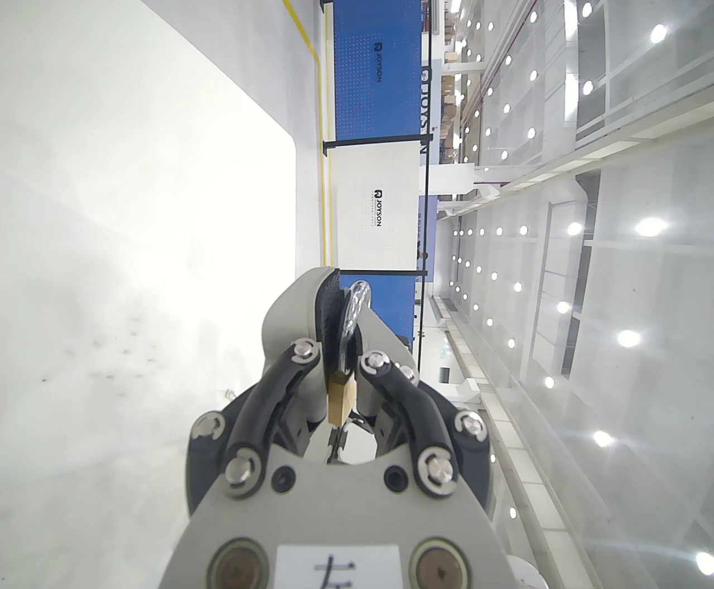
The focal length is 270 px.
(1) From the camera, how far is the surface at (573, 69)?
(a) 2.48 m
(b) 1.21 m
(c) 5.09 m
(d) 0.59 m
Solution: c
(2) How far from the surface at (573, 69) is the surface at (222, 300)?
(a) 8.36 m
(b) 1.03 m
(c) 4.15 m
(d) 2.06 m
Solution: a
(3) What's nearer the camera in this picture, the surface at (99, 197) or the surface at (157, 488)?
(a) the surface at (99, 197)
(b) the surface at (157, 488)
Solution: a
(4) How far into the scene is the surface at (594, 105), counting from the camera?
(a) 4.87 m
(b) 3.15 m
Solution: a
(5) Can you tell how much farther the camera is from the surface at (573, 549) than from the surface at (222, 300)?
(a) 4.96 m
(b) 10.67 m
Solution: a
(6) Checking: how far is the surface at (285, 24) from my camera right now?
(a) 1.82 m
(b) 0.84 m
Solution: a
